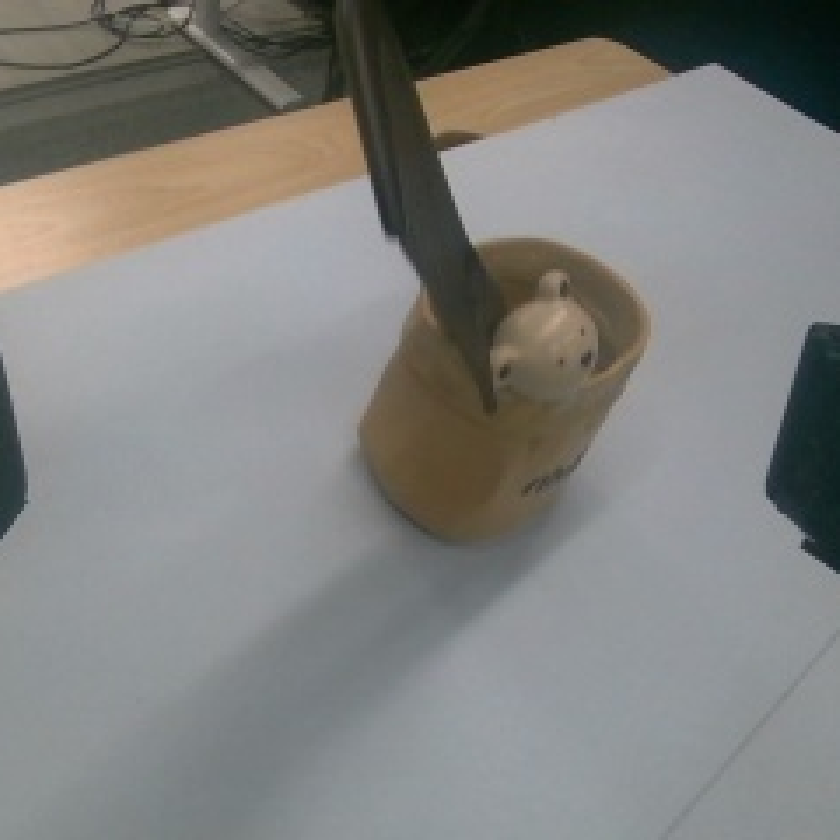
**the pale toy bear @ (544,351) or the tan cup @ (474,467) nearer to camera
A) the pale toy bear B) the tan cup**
A

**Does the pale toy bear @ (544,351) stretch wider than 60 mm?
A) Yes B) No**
B

